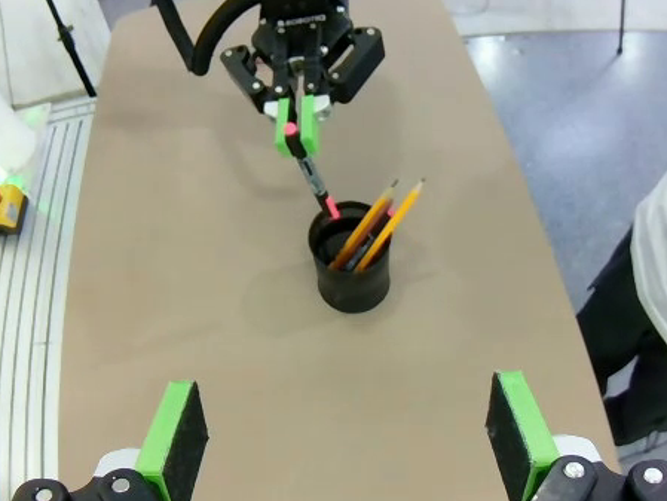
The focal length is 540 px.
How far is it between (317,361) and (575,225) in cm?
143.4

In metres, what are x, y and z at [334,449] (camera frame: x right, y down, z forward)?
(0.001, 0.201, 0.519)

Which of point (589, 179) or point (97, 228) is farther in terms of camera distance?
point (589, 179)

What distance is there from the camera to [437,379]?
0.548 metres

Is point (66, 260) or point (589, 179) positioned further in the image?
point (589, 179)

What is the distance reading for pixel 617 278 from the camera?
0.803 m

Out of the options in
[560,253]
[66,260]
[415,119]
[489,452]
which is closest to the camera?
[489,452]

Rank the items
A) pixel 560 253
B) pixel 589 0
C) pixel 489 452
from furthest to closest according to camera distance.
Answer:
pixel 589 0 > pixel 560 253 > pixel 489 452

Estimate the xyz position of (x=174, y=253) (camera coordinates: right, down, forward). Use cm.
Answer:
(-19.7, 0.4, 64.7)

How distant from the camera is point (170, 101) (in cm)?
78.5

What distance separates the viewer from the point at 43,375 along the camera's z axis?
28.32 inches

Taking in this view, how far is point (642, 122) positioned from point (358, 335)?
1.937m

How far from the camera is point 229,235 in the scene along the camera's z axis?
2.148 ft

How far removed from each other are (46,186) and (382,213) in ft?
2.271

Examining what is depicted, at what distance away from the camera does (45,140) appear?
0.960 meters

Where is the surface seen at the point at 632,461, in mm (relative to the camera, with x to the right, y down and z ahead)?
(840, 602, 1277)

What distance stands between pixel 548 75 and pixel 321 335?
195.2 centimetres

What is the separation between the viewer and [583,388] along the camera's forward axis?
52.6cm

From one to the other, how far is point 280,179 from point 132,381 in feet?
1.027

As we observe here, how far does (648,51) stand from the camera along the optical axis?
2.151 m

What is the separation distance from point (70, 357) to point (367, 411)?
1.162ft

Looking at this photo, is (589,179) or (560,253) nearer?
(560,253)

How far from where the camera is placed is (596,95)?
201.0 cm
